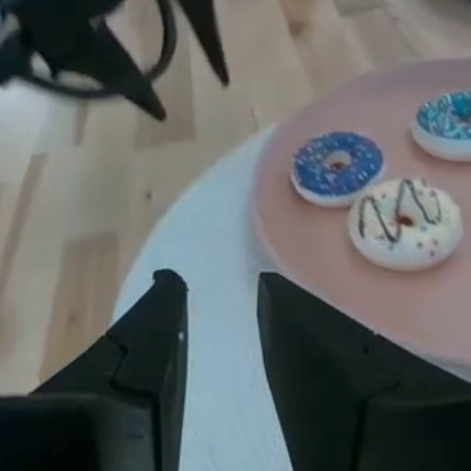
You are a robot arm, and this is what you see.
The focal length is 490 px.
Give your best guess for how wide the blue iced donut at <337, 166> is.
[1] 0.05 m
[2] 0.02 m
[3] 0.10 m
[1] 0.05 m
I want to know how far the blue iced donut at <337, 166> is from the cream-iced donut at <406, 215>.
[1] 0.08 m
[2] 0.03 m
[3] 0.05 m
[3] 0.05 m
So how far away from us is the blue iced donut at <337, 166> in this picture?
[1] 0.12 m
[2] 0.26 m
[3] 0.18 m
[2] 0.26 m
